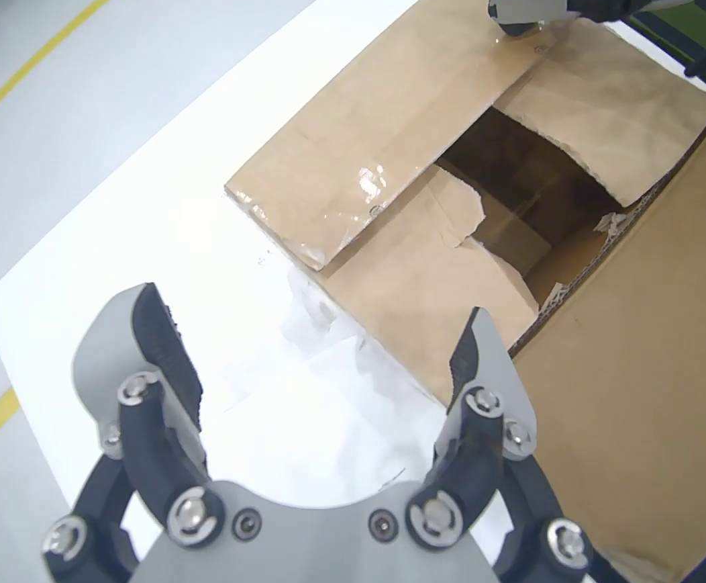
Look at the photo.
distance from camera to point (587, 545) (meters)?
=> 0.067
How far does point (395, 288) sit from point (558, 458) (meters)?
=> 0.126
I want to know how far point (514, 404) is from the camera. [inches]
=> 3.7
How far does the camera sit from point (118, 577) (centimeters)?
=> 5.6
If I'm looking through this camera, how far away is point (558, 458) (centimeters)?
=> 16.5
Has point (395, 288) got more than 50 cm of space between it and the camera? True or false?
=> false
